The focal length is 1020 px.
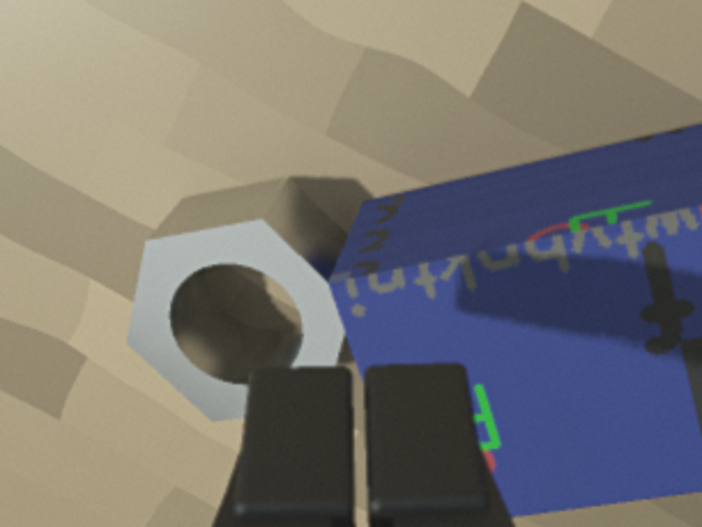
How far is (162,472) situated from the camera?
192 mm

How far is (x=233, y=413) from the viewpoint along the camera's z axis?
16.2 cm

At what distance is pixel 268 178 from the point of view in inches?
6.37

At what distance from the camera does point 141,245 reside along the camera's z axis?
171mm

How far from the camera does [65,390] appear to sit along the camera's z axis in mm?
188

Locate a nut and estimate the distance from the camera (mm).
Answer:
(194,316), 166 mm

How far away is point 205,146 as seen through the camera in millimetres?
161

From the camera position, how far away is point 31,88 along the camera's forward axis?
0.532 ft

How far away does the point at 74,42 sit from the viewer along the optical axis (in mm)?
157
